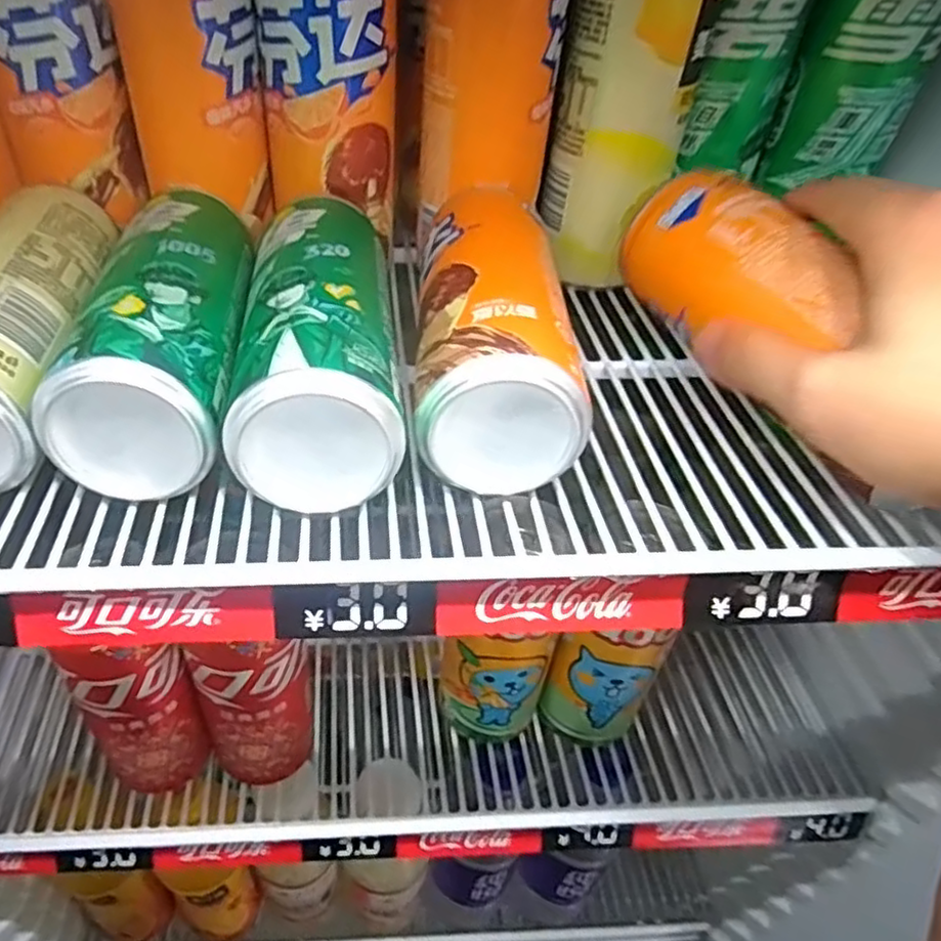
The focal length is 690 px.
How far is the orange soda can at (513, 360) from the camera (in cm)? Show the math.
Endpoints: (500, 187), (500, 497)
True size ~ 12.0 cm
Size in pixels = 497 - 187 = 310 px
Distance from the camera = focal length * true size / size in pixels = 690 * 12.0 / 310 = 26.7 cm
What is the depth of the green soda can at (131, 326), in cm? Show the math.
Endpoints: (229, 207), (88, 491)
True size ~ 12.0 cm
Size in pixels = sqrt((229 - 88)**2 + (491 - 207)**2) = 317 px
Distance from the camera = focal length * true size / size in pixels = 690 * 12.0 / 317 = 26.1 cm
